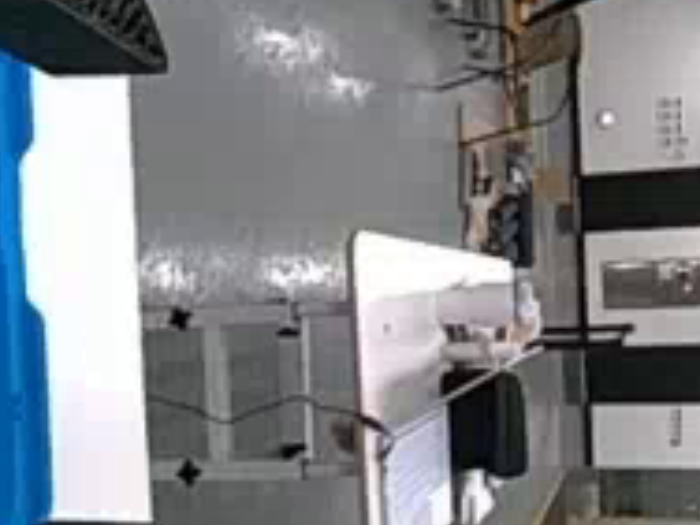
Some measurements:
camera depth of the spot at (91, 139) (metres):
0.60
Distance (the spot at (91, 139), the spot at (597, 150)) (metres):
8.13
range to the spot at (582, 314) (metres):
8.25
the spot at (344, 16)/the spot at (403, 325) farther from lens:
spot at (344, 16)
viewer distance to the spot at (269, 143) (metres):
2.59
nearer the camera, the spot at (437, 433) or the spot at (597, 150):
spot at (437, 433)
